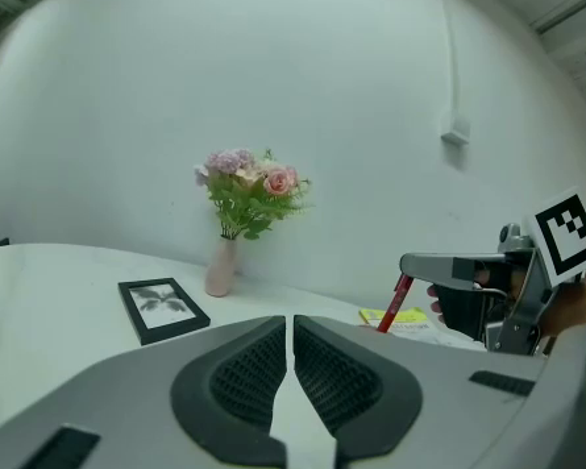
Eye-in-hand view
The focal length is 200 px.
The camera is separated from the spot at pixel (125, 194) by 19 inches.
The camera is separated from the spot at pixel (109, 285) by 12 inches.
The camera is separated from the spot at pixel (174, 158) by 19 inches.
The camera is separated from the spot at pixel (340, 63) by 18 inches.
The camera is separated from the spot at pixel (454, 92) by 19 inches.
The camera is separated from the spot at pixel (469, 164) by 21 inches.
